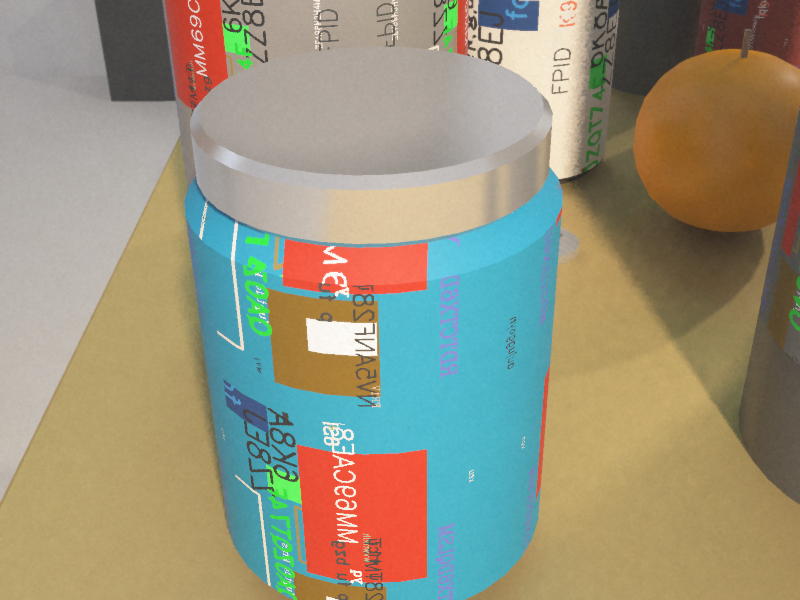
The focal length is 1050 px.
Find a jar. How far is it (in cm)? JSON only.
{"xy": [377, 316], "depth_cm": 19.9}
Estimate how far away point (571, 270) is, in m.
0.388
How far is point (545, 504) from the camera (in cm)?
28.2
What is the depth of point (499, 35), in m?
0.411
